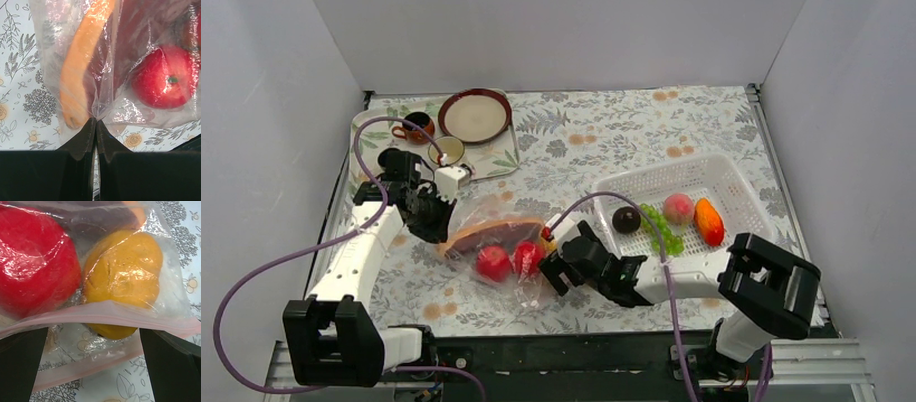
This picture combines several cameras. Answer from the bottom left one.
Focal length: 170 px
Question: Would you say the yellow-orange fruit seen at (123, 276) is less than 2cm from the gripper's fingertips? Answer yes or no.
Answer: No.

